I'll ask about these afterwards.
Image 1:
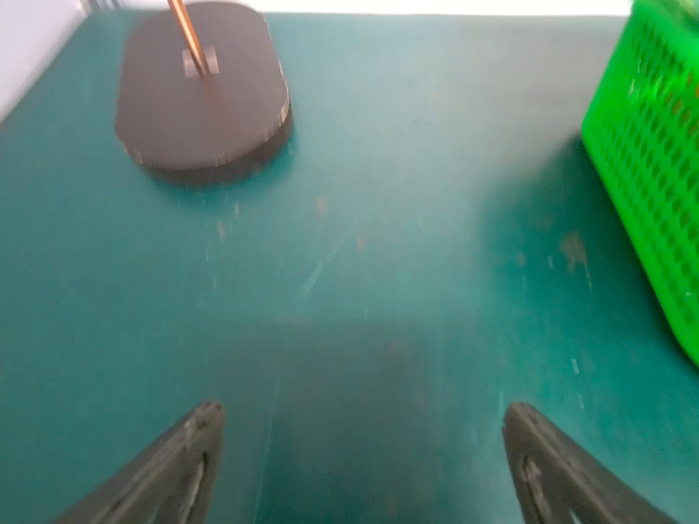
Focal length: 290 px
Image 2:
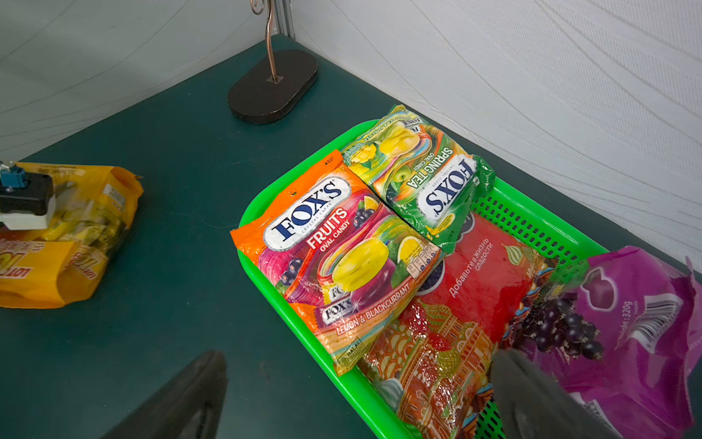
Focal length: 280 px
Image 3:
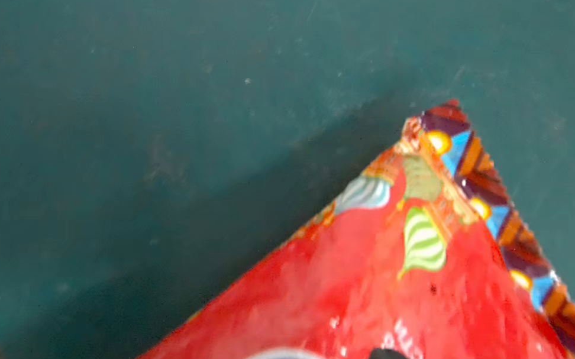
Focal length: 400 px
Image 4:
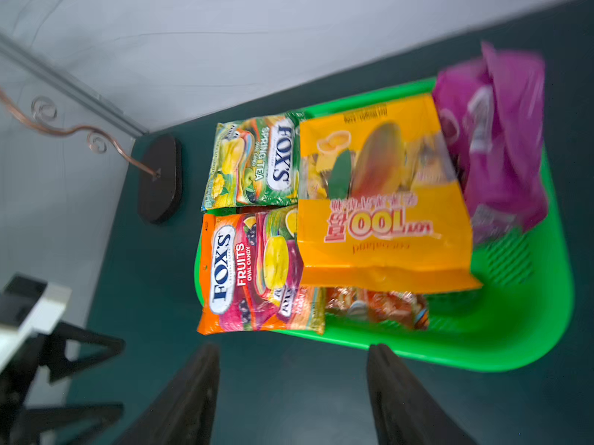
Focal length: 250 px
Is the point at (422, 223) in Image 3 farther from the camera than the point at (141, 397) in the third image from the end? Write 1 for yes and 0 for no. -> 0
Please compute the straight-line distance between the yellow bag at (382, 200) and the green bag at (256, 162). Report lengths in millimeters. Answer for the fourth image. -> 164 mm
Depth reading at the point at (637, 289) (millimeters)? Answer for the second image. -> 213 mm
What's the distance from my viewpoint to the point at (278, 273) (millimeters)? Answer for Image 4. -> 266 mm
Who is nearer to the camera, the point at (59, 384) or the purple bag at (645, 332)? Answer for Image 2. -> the purple bag at (645, 332)
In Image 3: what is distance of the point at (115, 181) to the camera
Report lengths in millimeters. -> 136 mm
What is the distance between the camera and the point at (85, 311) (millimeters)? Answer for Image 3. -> 131 mm
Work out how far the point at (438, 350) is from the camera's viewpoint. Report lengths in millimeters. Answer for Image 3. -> 143 mm
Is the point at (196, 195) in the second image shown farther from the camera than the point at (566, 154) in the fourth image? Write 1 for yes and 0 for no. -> 1
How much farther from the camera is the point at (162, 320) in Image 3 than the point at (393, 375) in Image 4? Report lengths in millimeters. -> 67 mm
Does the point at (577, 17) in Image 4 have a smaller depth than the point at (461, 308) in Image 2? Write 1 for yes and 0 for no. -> 0
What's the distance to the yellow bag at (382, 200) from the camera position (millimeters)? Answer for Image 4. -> 209 mm
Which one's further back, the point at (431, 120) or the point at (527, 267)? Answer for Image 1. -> the point at (431, 120)
